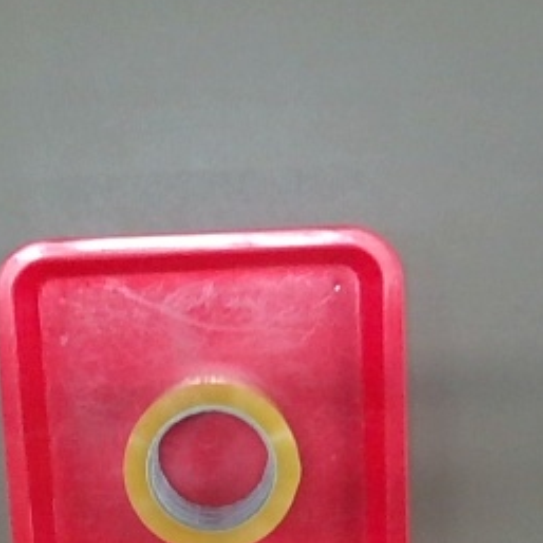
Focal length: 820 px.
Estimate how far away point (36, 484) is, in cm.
55.1
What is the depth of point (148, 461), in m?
0.517
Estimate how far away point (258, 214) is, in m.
0.547
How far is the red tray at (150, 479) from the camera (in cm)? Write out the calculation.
Actual span ≈ 26.4 cm
Edge pixels: (8, 486), (407, 467)
Span in pixels = √((407 − 8)² + (486 − 467)²) = 399 px
Distance from the camera = focal length × actual span ÷ span in pixels = 820 × 26.4 ÷ 399 = 54.3 cm
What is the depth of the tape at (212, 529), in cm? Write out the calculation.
Actual span ≈ 11.2 cm
Edge pixels: (150, 530), (274, 406)
Span in pixels = √((274 − 150)² + (530 − 406)²) = 175 px
Distance from the camera = focal length × actual span ÷ span in pixels = 820 × 11.2 ÷ 175 = 52.5 cm
